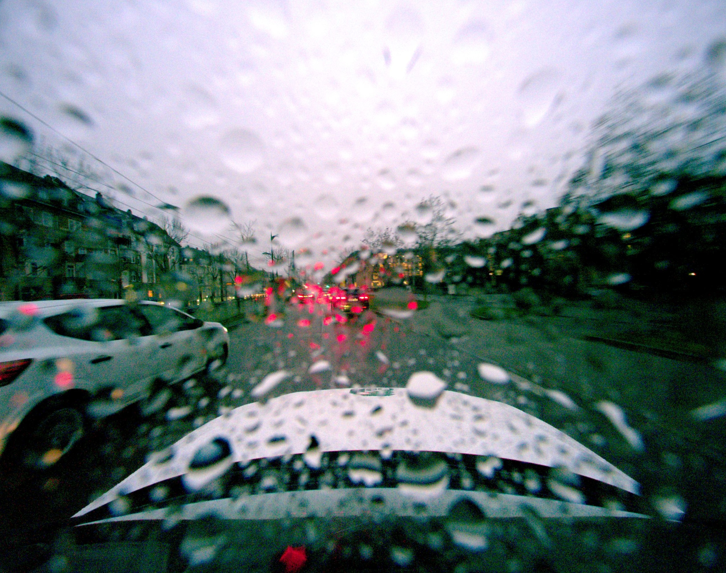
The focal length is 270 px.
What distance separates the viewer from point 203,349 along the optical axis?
438 centimetres

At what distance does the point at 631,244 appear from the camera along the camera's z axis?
572 inches

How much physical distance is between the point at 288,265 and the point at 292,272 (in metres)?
1.08

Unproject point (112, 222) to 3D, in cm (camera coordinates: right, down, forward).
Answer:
(-636, -153, 676)

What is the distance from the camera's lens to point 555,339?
269 inches

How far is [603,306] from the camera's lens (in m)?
11.7

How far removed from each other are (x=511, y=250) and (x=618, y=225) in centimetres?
703

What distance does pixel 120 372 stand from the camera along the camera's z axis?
3.05 m

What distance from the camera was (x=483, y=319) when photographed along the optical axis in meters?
10.8

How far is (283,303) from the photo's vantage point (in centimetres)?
2721

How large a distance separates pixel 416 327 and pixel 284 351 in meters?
4.97

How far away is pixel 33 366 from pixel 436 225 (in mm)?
19414

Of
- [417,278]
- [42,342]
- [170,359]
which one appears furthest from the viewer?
[417,278]

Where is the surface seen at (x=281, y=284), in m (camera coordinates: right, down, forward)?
(-10.11, -0.04, 31.64)

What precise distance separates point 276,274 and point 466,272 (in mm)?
25812

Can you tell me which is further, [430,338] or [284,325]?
[284,325]

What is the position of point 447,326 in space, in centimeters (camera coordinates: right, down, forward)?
(289, 150, 993)

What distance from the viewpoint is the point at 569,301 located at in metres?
15.0

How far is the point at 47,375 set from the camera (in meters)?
2.40

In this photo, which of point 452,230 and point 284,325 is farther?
point 452,230

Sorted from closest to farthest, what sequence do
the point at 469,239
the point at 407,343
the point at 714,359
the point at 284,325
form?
the point at 714,359
the point at 407,343
the point at 284,325
the point at 469,239

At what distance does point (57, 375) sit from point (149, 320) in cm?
127

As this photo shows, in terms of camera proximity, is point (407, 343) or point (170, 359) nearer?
point (170, 359)
